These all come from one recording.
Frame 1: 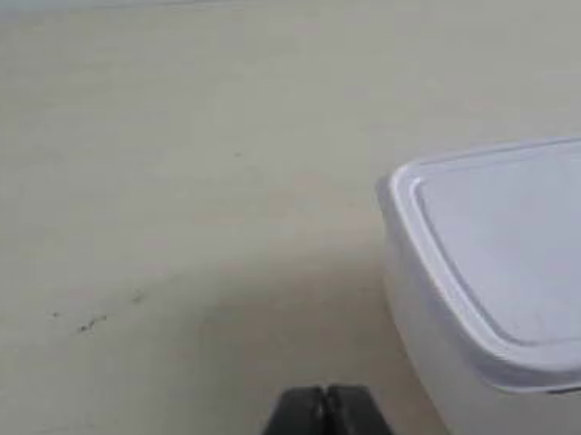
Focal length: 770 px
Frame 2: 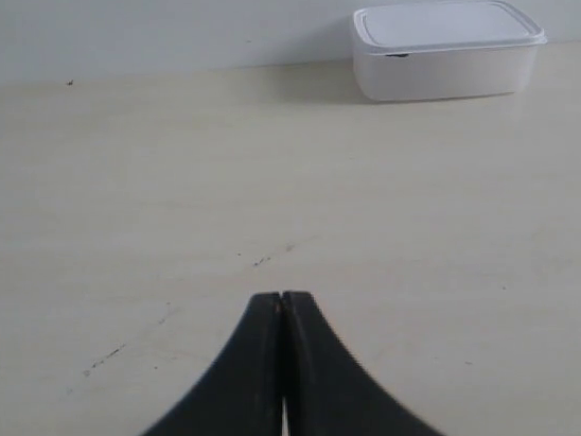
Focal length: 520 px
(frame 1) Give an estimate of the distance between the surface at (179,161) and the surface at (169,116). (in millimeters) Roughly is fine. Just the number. 52
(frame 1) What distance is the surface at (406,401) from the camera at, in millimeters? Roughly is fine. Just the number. 319
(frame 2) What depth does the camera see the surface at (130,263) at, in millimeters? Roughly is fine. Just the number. 386
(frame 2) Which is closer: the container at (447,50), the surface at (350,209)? surface at (350,209)
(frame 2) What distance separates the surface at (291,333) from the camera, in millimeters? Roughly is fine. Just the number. 97
